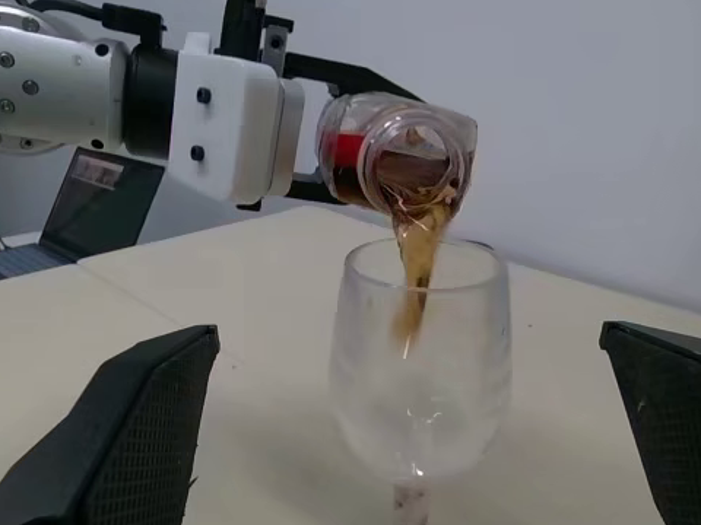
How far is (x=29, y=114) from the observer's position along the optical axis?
0.235 meters

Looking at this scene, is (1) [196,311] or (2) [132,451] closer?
(2) [132,451]

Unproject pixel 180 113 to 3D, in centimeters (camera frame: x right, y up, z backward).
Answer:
(-6.2, 5.4, -21.1)

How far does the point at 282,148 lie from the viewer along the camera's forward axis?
0.215 meters

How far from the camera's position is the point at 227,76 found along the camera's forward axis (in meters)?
0.200

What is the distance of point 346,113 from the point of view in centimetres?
23.1

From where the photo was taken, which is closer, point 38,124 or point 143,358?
point 143,358

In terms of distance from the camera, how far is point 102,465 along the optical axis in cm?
6.1

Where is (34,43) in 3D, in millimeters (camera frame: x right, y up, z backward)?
(-124, 86, -229)

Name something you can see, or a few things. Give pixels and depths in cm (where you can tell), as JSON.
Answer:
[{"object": "bottle", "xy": [390, 155], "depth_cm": 21.6}, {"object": "drink", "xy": [411, 253], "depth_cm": 21.5}, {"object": "glass", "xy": [416, 378]}]

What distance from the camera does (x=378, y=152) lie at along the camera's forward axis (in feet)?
0.709

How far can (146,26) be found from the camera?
247 mm

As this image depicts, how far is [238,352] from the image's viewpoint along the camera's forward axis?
0.494 metres

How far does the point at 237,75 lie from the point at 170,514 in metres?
0.156

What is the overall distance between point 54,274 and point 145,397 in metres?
0.680

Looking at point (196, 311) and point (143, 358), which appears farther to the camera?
point (196, 311)

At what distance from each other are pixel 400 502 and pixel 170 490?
180 millimetres

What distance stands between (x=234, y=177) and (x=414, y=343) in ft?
0.277
